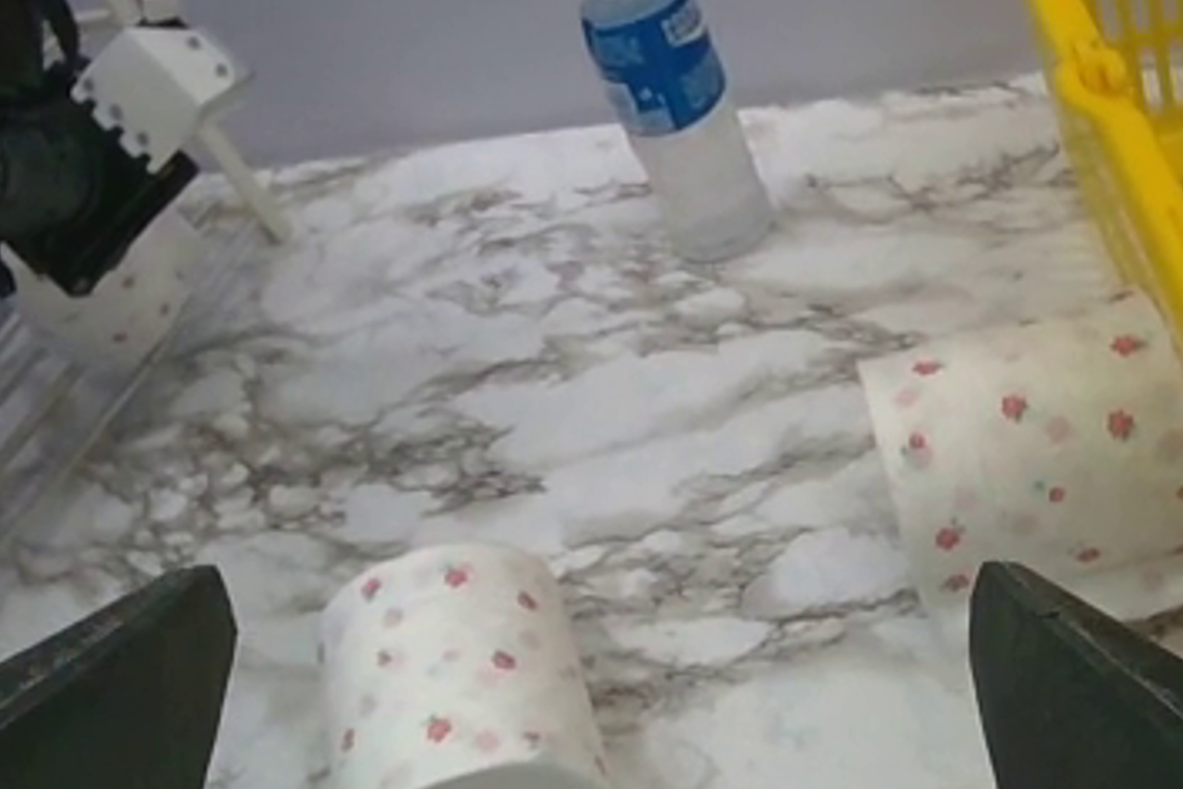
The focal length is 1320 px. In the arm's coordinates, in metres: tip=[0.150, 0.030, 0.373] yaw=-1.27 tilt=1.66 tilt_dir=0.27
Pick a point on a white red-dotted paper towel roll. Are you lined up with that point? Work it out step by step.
White red-dotted paper towel roll: at (469, 763)
Where the gripper would land if lowered vertically: below the picture
Error right in the picture: about -0.150 m
Error up in the picture: about 0.161 m
Picture right, in the arm's axes = (cos(yaw), sin(yaw)) = (cos(-1.27), sin(-1.27)) = (0.296, -0.955)
Picture up, in the arm's axes = (-sin(yaw), cos(yaw)) = (0.955, 0.296)
Move = error right * picture right + error up * picture up = -0.150 * (0.296, -0.955) + 0.161 * (0.955, 0.296) = (0.109, 0.191) m
Target = tip + move = (0.150, 0.030) + (0.109, 0.191) = (0.259, 0.221) m
Length of the move = sqrt(0.109^2 + 0.191^2) = 0.220 m
Lined up (within 0.02 m)? 0.220 >= 0.02, so no
